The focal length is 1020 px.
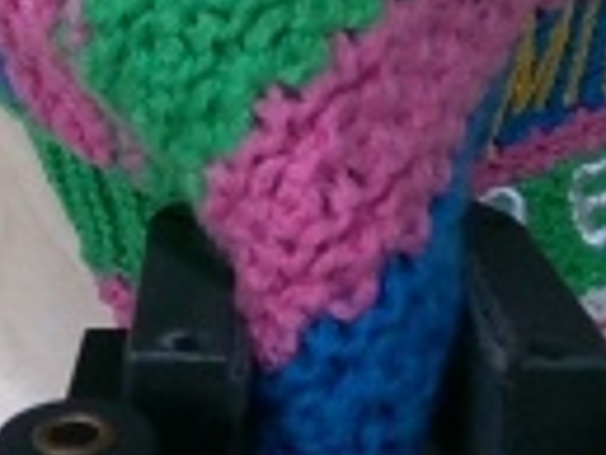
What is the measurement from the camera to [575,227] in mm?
112

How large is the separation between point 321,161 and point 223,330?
0.049ft

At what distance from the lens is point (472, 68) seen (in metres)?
0.08

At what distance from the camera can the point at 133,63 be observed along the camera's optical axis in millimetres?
80

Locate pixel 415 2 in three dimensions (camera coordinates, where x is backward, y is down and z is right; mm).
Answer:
(-80, -18, 9)

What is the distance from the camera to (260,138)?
78mm

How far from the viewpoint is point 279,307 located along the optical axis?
8.0 cm

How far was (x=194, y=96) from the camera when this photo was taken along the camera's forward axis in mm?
79

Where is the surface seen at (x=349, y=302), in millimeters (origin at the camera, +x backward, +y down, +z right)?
(-80, 6, 3)

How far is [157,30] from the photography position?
0.08 m

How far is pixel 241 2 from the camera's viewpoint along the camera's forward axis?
0.08 m

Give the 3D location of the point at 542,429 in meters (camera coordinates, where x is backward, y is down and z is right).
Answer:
(-0.076, 0.015, 0.017)

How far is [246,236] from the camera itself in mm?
81
